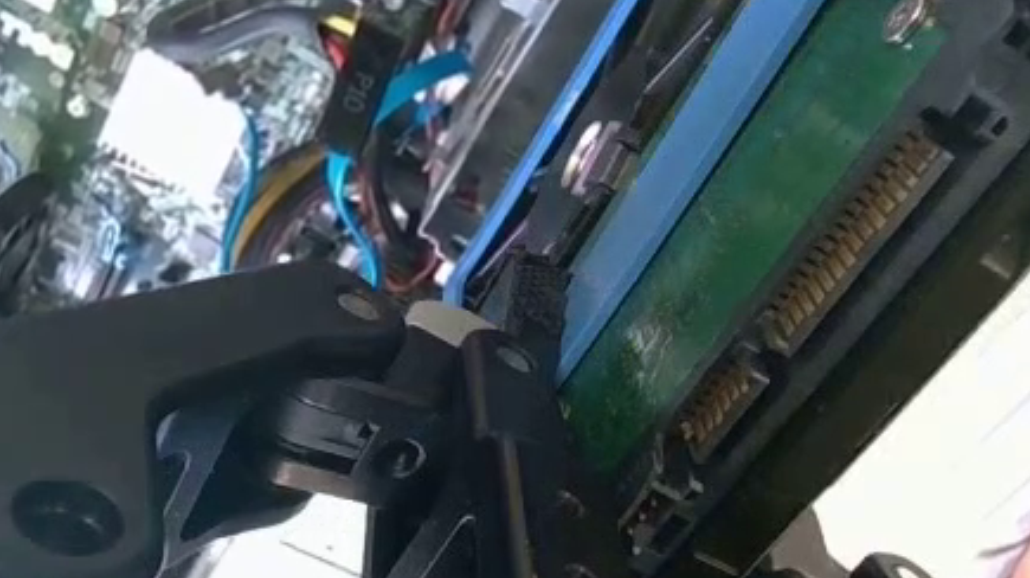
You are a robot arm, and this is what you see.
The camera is 0.357 metres above the table.
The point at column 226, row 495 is 0.278 metres above the table.
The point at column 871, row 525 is 0.000 metres above the table.
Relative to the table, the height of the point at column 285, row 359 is 0.274 metres.
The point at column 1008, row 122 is 0.278 metres above the table.
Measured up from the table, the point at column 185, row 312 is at 0.274 metres.
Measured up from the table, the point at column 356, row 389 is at 0.271 metres.
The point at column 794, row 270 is 0.271 metres above the table.
